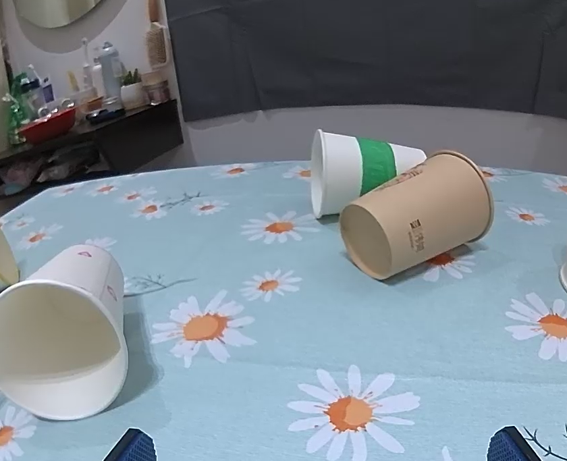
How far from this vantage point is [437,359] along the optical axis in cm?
18.4

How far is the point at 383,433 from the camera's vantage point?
0.486 feet

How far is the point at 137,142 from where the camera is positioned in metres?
1.00

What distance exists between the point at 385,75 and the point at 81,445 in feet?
3.16

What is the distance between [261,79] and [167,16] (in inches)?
13.65

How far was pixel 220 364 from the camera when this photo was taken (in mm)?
200

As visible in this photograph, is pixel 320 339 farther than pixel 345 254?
No

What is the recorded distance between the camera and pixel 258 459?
0.14 m

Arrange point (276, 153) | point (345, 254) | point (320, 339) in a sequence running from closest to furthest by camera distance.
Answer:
point (320, 339), point (345, 254), point (276, 153)

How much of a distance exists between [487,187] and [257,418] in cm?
20.2

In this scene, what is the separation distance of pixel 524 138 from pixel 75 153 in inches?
45.26

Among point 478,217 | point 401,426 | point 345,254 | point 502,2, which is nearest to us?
point 401,426

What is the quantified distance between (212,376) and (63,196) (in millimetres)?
528

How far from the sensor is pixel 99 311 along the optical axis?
17.3 cm

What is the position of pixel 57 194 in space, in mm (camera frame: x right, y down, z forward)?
(-375, -76, 620)

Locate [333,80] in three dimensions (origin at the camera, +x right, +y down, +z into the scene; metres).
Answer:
(0.115, -0.374, 0.974)

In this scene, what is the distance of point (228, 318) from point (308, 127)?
2.873 feet

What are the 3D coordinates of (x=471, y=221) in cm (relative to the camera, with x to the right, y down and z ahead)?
(12.1, -1.0, 25.1)

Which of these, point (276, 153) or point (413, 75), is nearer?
point (413, 75)

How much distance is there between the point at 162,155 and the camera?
116.8cm

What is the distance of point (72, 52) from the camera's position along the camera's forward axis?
1.13m

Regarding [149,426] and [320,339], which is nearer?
[149,426]

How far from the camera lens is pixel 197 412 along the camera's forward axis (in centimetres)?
17.2
